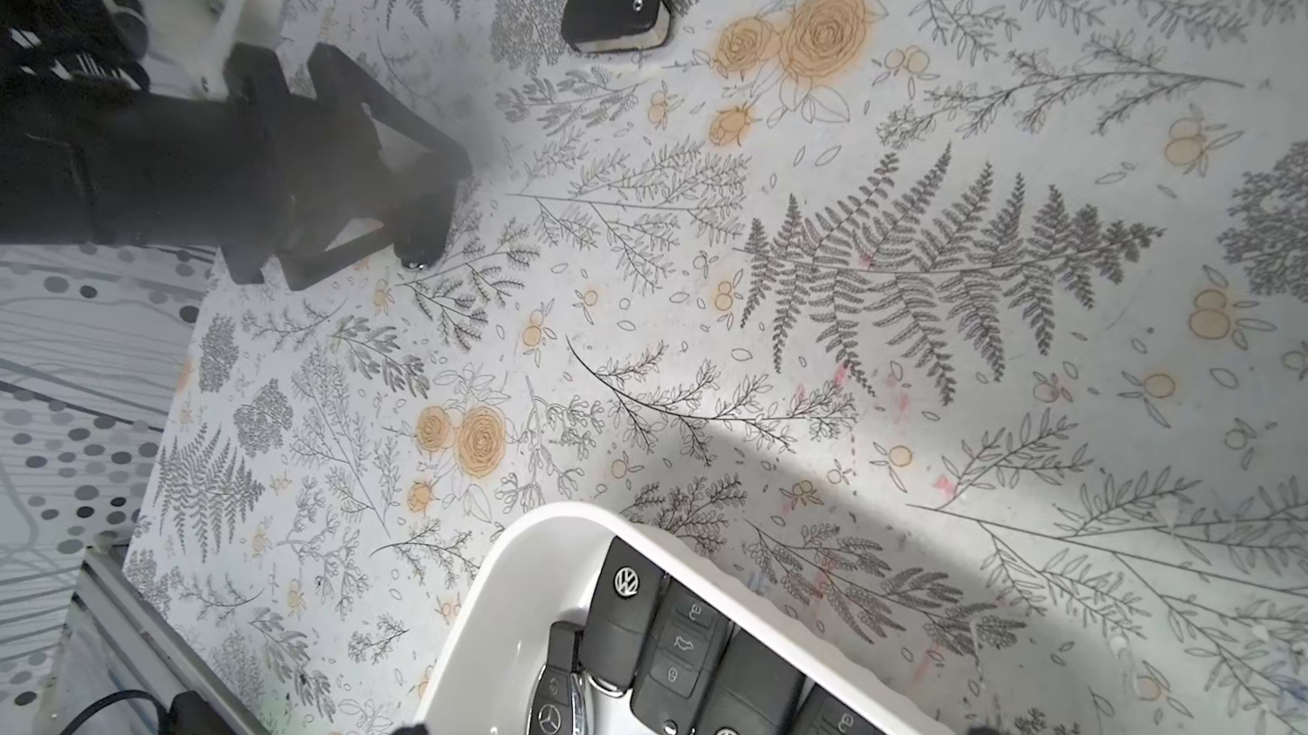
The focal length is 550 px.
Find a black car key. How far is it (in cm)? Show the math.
Location: (741, 725)
Edge pixels: (706, 699), (784, 733)
Size in the image = sqrt((784 - 706)^2 + (733 - 699)^2) = 85 px
Physical size ≈ 3.3 cm
Depth = focal length * physical size / size in the image = 550 * 3.3 / 85 = 21.4 cm
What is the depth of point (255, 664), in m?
0.389
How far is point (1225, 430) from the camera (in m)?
0.183
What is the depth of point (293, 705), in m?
0.367
